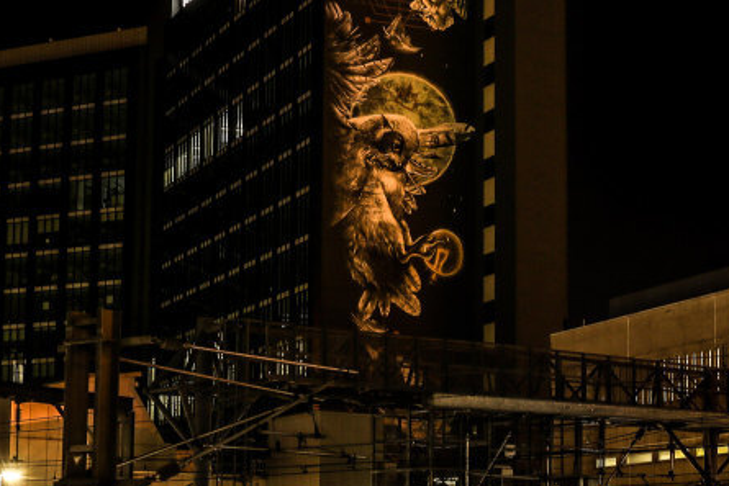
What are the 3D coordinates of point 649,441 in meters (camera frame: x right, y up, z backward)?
(10.50, -7.29, -56.24)

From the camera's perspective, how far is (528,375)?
124ft

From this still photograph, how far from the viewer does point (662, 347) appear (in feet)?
189

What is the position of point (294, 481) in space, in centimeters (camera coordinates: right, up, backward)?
(-340, -1152, -7396)

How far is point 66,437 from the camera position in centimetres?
1715

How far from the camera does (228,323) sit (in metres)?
30.8

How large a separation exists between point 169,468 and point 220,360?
34.4 feet

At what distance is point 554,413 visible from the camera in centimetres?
3242

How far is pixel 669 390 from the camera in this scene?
54.6 m

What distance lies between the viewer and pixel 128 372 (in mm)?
55238

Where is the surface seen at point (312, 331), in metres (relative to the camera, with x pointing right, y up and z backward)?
(-1.18, -2.00, -34.90)

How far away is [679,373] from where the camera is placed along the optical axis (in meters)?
50.9

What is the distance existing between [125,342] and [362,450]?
54821mm

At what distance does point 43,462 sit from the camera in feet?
236

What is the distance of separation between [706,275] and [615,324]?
162 inches
